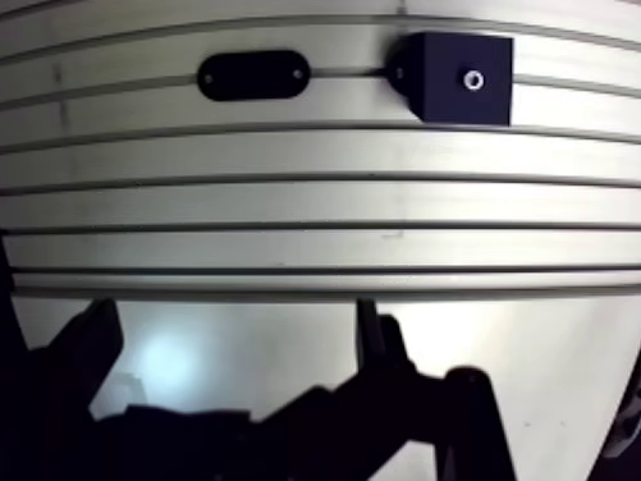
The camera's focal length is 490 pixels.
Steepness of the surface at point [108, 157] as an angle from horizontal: 0 deg
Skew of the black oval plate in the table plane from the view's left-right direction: 1 deg
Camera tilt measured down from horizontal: 69 deg
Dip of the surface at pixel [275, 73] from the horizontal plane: 14 deg
